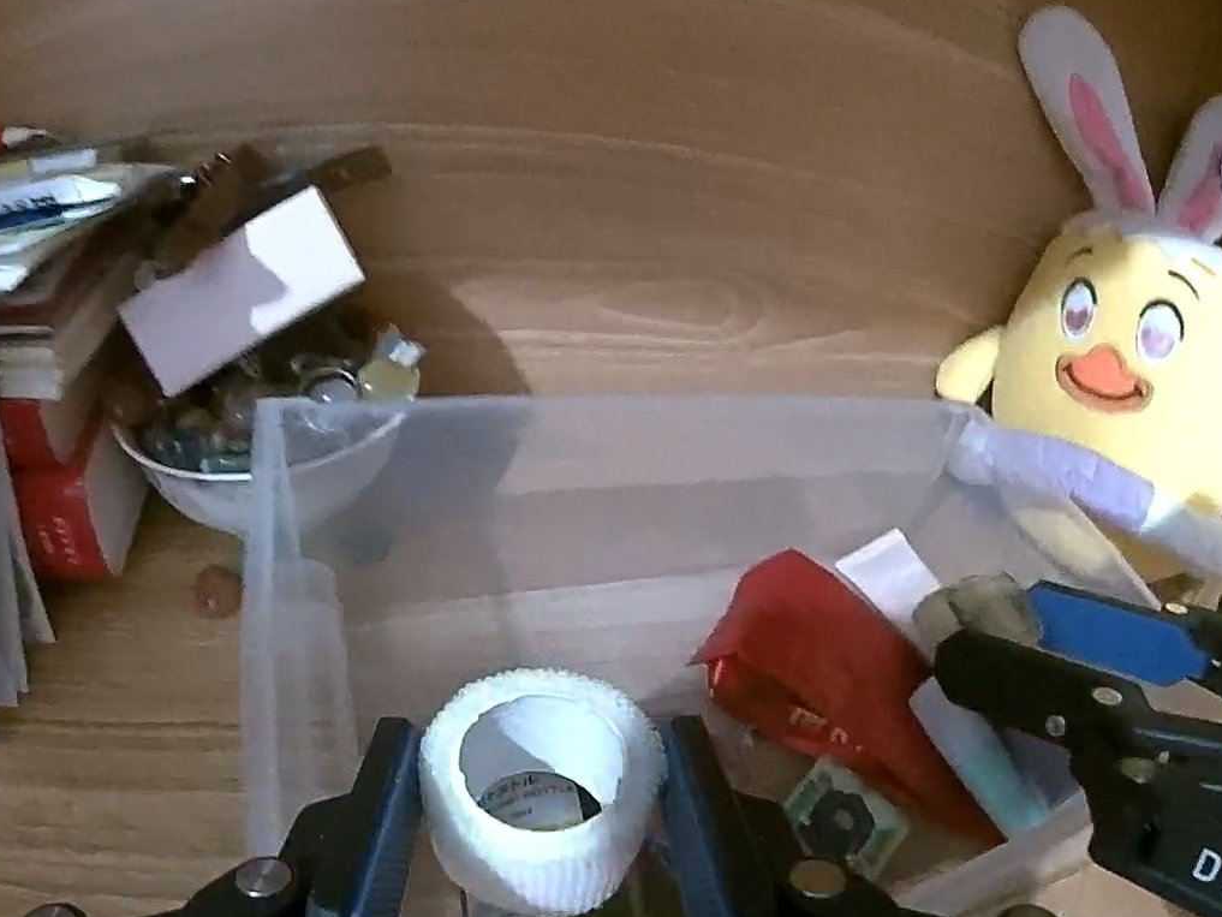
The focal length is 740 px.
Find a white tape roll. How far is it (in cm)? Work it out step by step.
Location: (522, 721)
Edge pixels: (421, 751), (647, 826)
Span in the image = sqrt((647 - 421)^2 + (826 - 751)^2) = 238 px
Physical span ≈ 3.7 cm
Distance = focal length * physical span / span in the image = 740 * 3.7 / 238 = 11.5 cm
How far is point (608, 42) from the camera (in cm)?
22.6
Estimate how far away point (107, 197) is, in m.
0.145
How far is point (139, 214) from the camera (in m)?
0.192
